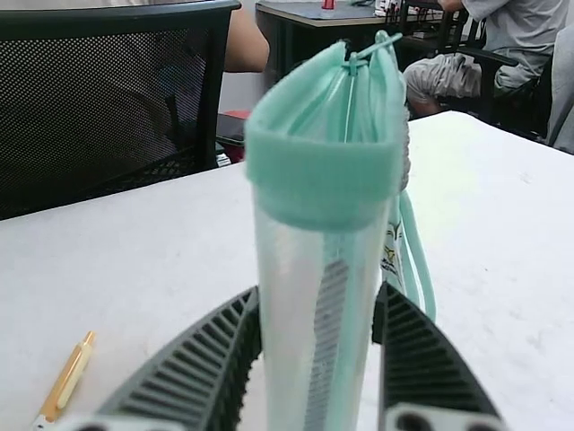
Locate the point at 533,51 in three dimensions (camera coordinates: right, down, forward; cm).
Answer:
(116.2, -78.3, 191.3)

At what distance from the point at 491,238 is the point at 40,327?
41.0cm

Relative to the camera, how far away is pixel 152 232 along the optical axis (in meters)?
0.414

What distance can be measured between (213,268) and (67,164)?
360 millimetres

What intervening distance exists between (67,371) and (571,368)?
0.346 metres

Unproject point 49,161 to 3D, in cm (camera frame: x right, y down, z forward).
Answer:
(-33.5, -8.0, 57.5)

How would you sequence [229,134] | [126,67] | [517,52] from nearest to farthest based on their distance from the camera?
[126,67]
[229,134]
[517,52]

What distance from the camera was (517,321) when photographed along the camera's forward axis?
0.318 m

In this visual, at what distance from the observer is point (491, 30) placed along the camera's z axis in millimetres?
2035

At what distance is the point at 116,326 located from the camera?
1.039ft

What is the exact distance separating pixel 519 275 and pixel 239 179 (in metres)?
0.315

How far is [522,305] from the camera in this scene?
0.331 metres

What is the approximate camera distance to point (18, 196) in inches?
22.64

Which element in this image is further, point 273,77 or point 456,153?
point 273,77

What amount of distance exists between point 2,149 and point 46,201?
97mm

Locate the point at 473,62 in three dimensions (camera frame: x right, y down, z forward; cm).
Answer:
(98.8, -82.3, 216.0)

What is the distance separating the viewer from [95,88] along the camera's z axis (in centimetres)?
54.7

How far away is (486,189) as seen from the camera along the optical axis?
1.589ft

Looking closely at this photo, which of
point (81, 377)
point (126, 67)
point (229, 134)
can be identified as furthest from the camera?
point (229, 134)

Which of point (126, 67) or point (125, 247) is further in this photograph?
point (126, 67)

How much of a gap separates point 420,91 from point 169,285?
7.578 ft

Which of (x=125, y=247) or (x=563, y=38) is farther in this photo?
(x=563, y=38)

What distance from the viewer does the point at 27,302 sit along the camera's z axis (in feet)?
1.111
